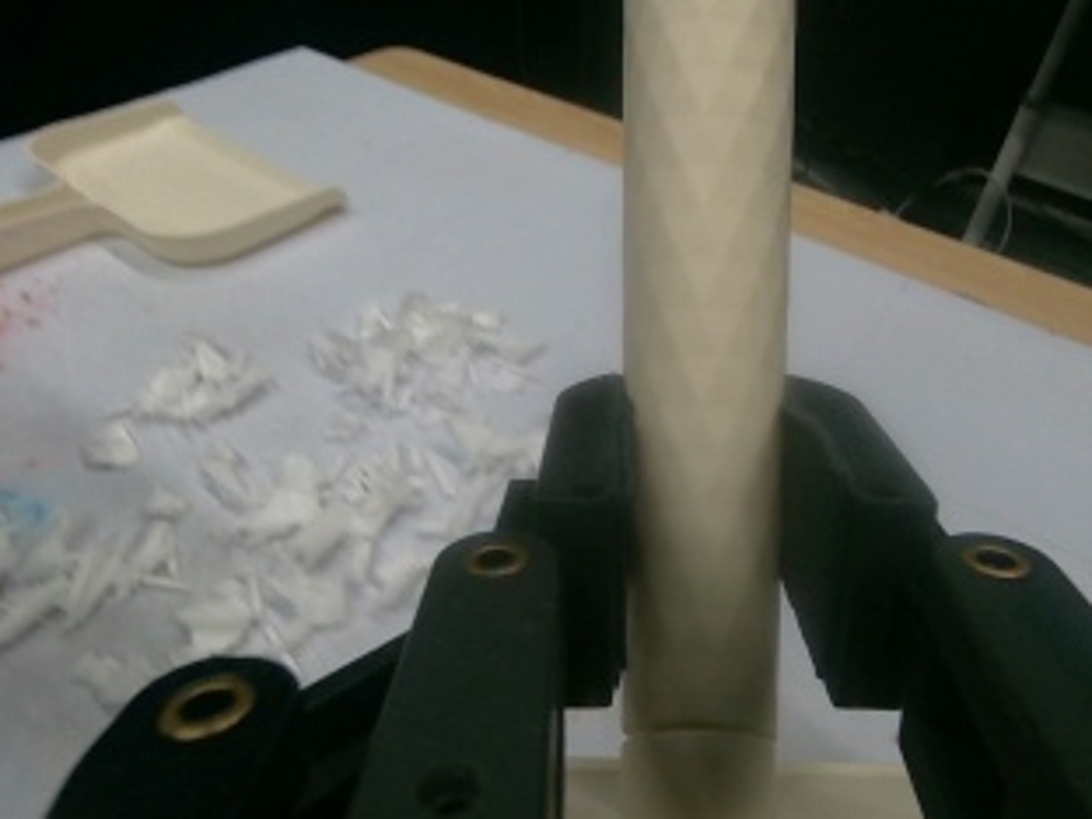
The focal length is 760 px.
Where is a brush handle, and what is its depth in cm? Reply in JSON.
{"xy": [705, 264], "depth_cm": 9.3}
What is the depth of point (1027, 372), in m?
0.377
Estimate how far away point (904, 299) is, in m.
0.414
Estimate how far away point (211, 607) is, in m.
0.252
